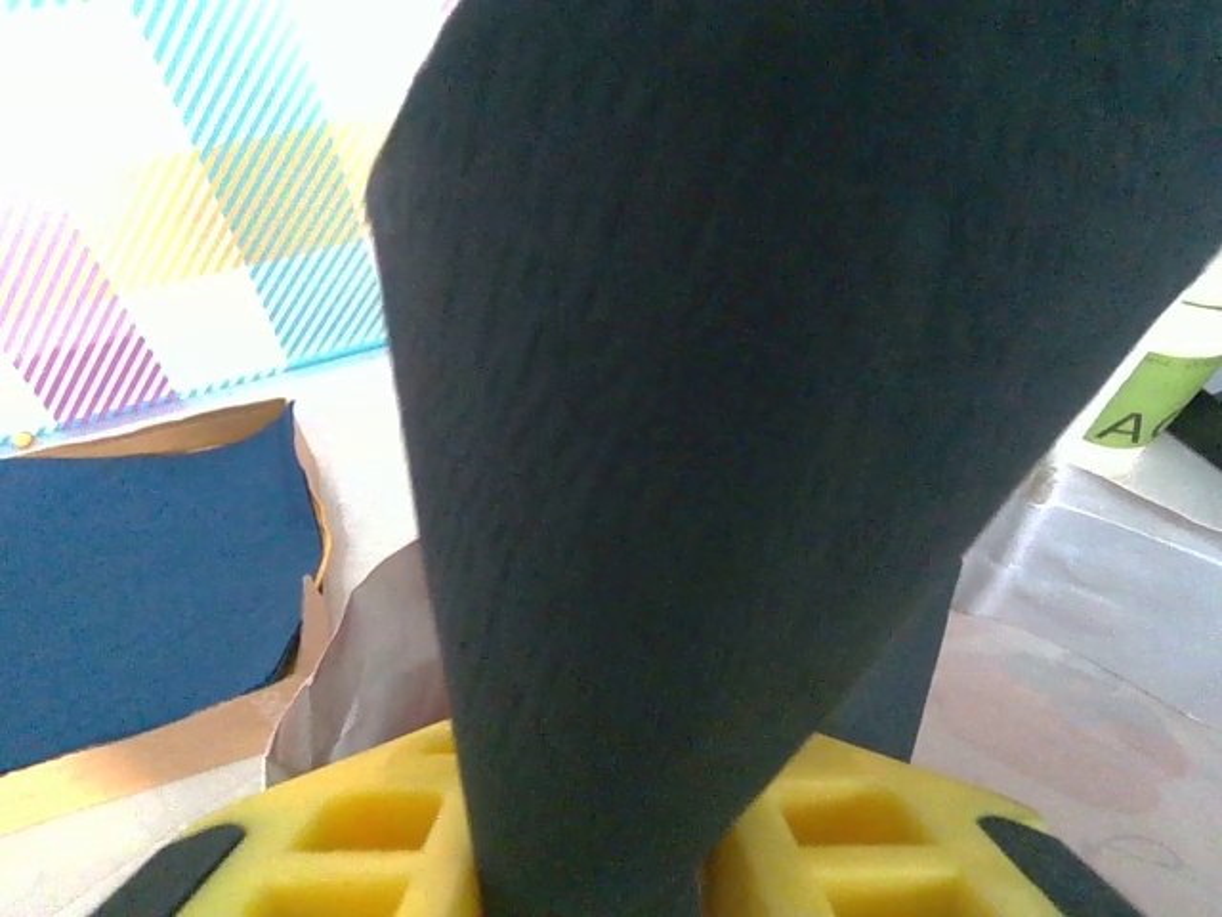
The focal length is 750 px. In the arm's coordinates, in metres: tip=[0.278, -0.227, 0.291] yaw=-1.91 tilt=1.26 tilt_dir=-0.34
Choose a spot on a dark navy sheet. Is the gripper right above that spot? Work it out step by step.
Dark navy sheet: at (764, 381)
Spot straight below the gripper: (606, 744)
Error right in the image ≈ 0.010 m
Error up in the image ≈ -0.008 m, after correcting for the viewing angle (in raw pixels, the point is above the landing spot)
Image right, in the arm's axes = (cos(yaw), sin(yaw)) = (cos(-1.91), sin(-1.91)) = (-0.333, -0.943)
Image up, in the arm's axes = (-sin(yaw), cos(yaw)) = (0.943, -0.333)
Move = error right · image right + error up · image up = 0.010 · (-0.333, -0.943) + (-0.008) · (0.943, -0.333) = (-0.011, -0.007) m
Target = tip + move = (0.278, -0.227) + (-0.011, -0.007) = (0.267, -0.234) m
Length of the move = √((-0.011)² + (-0.007)²) = 0.013 m
Lined up (within 0.02 m)? 0.013 < 0.02, so yes
